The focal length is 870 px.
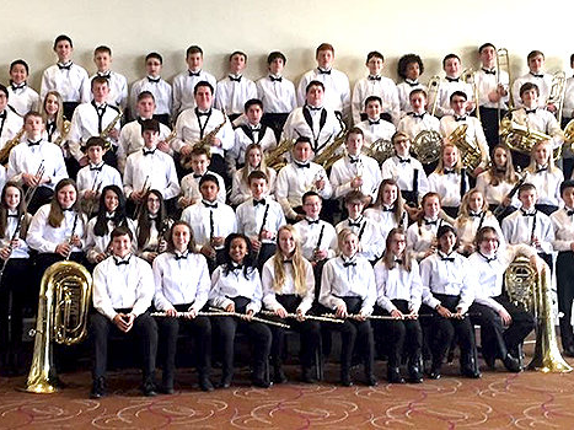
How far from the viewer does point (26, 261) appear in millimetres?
5860

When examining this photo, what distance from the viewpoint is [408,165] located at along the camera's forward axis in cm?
714

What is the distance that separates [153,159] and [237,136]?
892 millimetres

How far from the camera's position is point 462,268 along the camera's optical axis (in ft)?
19.7

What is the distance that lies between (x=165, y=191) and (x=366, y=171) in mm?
1644

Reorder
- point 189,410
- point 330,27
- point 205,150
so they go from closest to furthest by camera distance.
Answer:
point 189,410 < point 205,150 < point 330,27

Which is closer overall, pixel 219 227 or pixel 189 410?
pixel 189 410

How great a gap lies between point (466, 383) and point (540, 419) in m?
0.94

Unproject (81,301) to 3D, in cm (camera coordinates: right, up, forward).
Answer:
(-127, -54, 533)

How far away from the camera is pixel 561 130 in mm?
7810

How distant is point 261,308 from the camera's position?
18.5 feet

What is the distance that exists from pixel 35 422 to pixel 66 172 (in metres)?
2.83

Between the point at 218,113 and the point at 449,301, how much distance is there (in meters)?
2.59

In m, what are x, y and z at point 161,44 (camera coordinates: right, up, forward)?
(-1.15, 1.56, 7.90)

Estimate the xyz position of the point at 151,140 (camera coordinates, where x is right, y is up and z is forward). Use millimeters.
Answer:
(-1048, 576, 6687)

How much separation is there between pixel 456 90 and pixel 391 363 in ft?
11.3

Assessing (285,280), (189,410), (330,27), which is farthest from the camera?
(330,27)

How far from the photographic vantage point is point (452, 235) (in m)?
5.99

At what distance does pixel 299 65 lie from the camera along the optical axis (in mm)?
8201

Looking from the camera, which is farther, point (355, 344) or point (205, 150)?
point (205, 150)

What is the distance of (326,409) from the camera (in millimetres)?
4729

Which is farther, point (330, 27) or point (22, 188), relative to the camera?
point (330, 27)

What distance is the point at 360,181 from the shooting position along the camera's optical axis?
6833 millimetres
